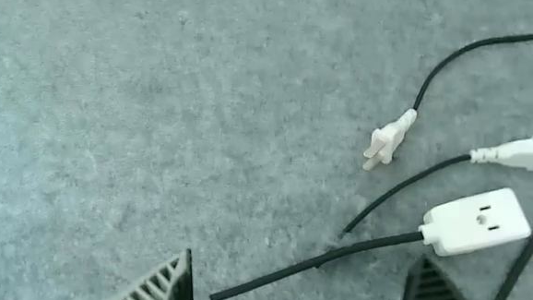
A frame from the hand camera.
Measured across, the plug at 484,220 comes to 2.9 centimetres.
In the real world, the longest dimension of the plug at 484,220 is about 5.7 centimetres.
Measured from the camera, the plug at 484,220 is 24.0 centimetres away.
